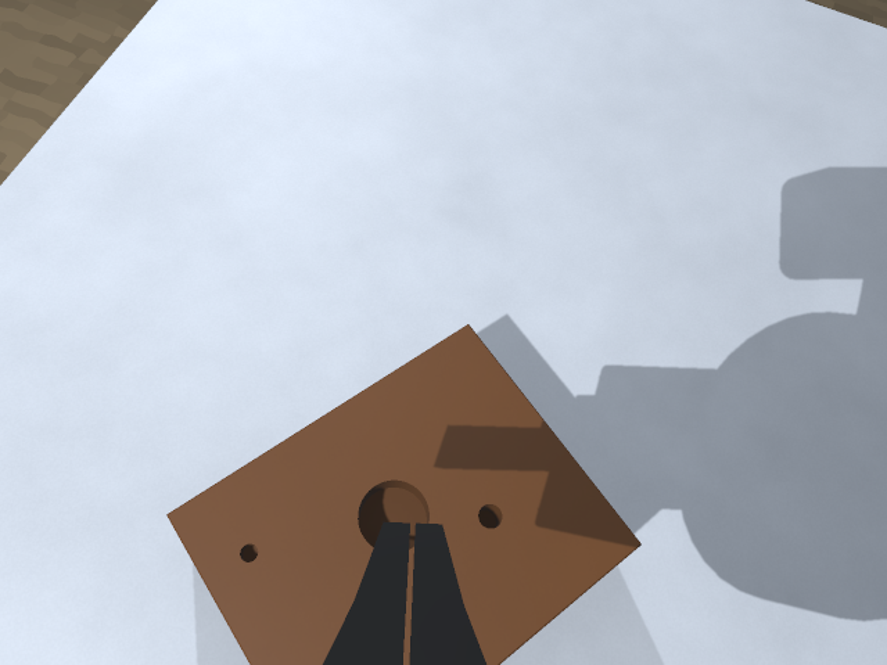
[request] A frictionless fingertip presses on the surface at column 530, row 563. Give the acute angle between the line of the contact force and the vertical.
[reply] About 0°.
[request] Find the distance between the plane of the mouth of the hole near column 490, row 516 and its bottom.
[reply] About 1 centimetre.
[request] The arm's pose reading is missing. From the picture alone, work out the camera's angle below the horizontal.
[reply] About 65°.
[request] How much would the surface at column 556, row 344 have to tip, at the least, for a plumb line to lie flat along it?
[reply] About 90°.
